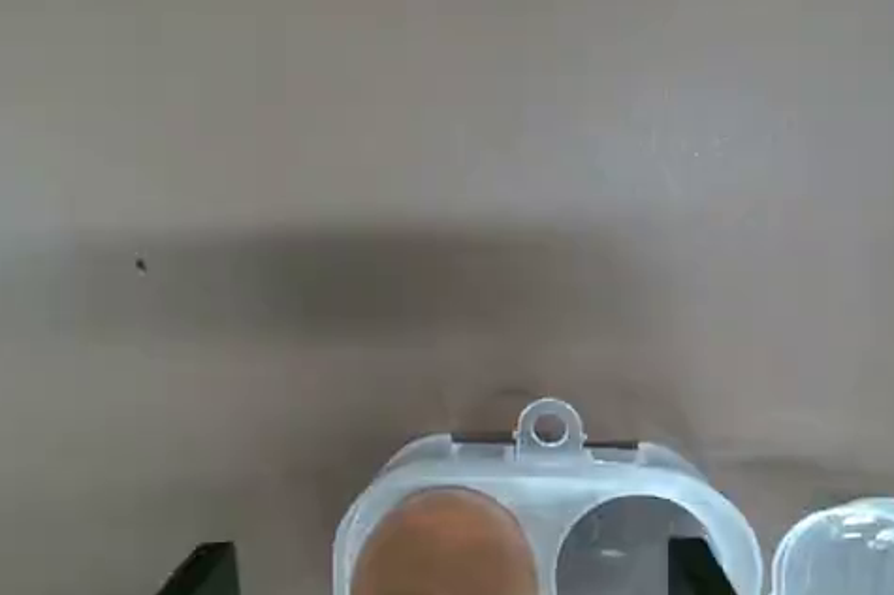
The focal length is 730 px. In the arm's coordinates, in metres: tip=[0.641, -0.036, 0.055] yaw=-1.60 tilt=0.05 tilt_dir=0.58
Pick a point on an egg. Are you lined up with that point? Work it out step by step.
Egg: at (443, 588)
Where the gripper would land: (462, 527)
Gap right in the image ≈ -0.004 m
Gap up in the image ≈ -0.011 m
Image right, in the arm's axes = (cos(yaw), sin(yaw)) = (cos(-1.60), sin(-1.60)) = (-0.029, -1.000)
Image up, in the arm's axes = (-sin(yaw), cos(yaw)) = (1.000, -0.029)
Move = gap right × image right + gap up × image up = -0.004 × (-0.029, -1.000) + (-0.011) × (1.000, -0.029) = (-0.011, 0.004) m
New position = tip + move = (0.641, -0.036) + (-0.011, 0.004) = (0.630, -0.032) m
Length of the move = √((-0.011)² + 0.004²) = 0.012 m
Lined up (within 0.02 m)? 0.012 < 0.02, so yes
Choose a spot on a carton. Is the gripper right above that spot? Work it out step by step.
Carton: at (546, 560)
Where the gripper would land: (462, 527)
Gap right in the image ≈ 0.019 m
Gap up in the image ≈ -0.014 m
Image right, in the arm's axes = (cos(yaw), sin(yaw)) = (cos(-1.60), sin(-1.60)) = (-0.029, -1.000)
Image up, in the arm's axes = (-sin(yaw), cos(yaw)) = (1.000, -0.029)
Move = gap right × image right + gap up × image up = 0.019 × (-0.029, -1.000) + (-0.014) × (1.000, -0.029) = (-0.015, -0.019) m
New position = tip + move = (0.641, -0.036) + (-0.015, -0.019) = (0.626, -0.055) m
Length of the move = √((-0.015)² + (-0.019)²) = 0.024 m
Lined up (within 0.02 m)? 0.024 ≥ 0.02, so no
